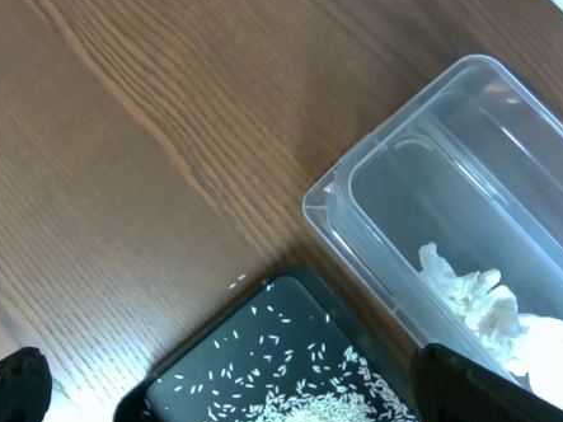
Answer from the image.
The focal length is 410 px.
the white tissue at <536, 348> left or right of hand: right
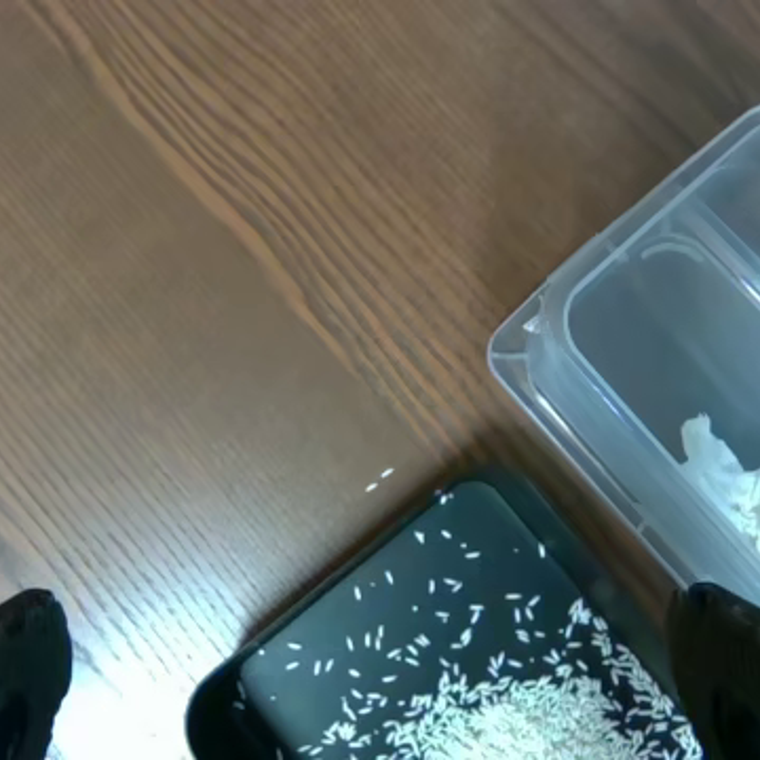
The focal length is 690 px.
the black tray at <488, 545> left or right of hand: right
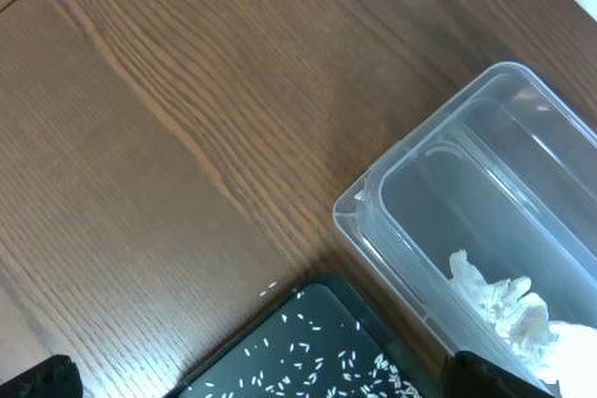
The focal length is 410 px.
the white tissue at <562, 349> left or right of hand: right
